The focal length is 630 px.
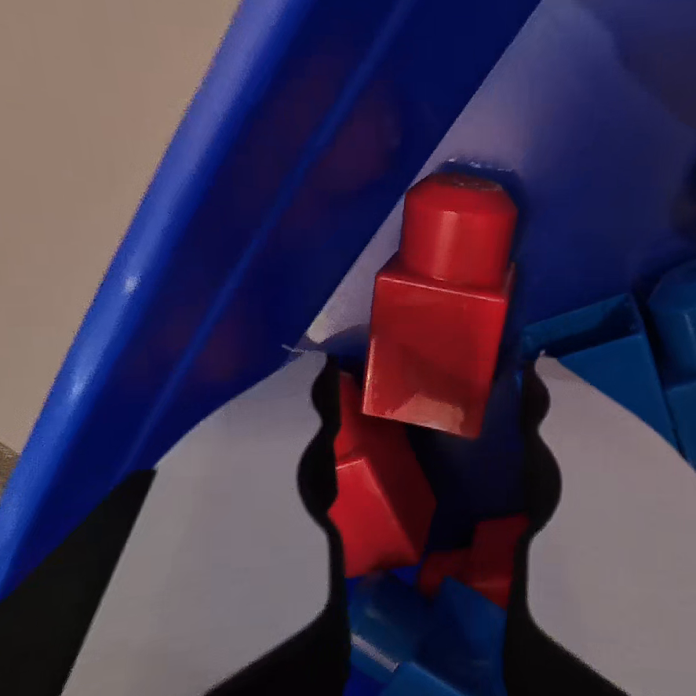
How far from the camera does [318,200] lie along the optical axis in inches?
4.54

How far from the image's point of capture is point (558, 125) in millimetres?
152

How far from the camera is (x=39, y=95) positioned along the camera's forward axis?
19.5 centimetres

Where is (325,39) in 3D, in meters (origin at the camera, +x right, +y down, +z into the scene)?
(-0.002, -0.034, 0.076)

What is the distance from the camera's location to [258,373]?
176mm

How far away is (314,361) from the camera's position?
12.1 centimetres

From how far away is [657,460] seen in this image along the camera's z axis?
0.295 ft

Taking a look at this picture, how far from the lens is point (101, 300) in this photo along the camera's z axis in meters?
0.087

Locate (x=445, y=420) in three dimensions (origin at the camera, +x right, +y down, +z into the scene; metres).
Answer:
(0.025, 0.019, 0.156)

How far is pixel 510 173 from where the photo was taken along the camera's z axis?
0.160 metres

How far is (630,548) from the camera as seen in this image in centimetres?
7.5

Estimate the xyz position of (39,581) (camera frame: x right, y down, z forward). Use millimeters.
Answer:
(-35, 28, 78)
